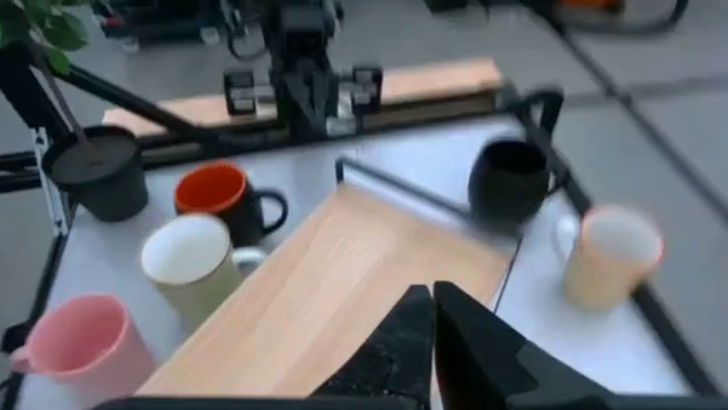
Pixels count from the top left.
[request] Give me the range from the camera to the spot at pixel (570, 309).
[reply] 54.8 centimetres
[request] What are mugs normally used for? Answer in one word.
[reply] Drinking
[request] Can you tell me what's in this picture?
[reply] Several mugs in different colours and a dark plant pot stand on a white surface around a light wooden board, with black robotic equipment in view.
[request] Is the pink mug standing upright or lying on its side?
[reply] The pink mug is standing upright.
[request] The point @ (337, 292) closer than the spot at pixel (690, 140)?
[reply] Yep
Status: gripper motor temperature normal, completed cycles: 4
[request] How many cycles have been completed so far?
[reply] 4 cycles
